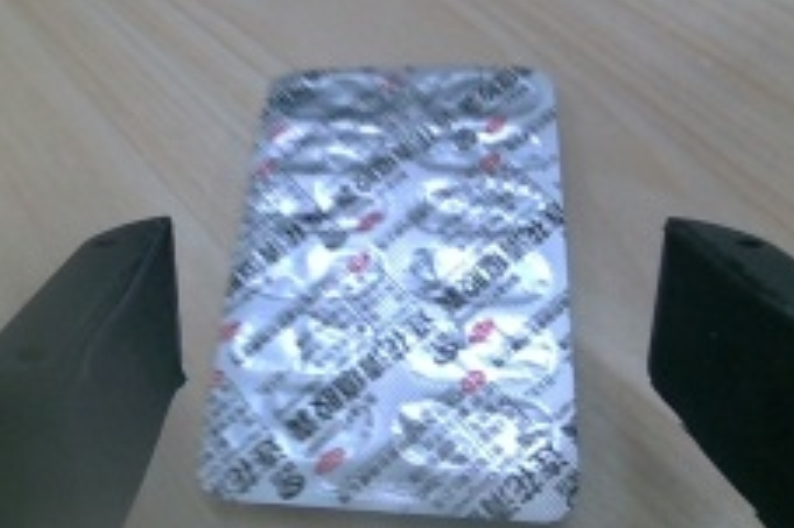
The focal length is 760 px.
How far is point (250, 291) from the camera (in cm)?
14.0
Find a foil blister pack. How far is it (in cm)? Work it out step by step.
Location: (393, 407)
Edge pixels: (229, 293), (564, 293)
Apparent size = 564 - 229 = 335 px
Actual size ≈ 6.0 cm
Distance from the camera = focal length × actual size / apparent size = 760 × 6.0 / 335 = 13.6 cm
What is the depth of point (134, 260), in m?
0.09
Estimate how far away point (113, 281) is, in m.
0.08
